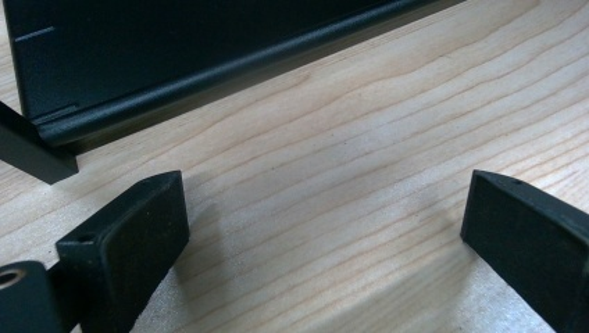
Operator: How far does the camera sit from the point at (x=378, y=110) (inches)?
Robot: About 4.6 in from the camera.
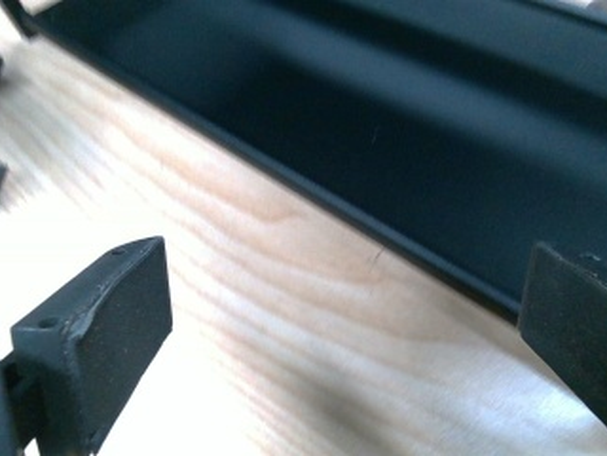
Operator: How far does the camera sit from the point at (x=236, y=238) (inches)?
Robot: About 6.6 in from the camera.
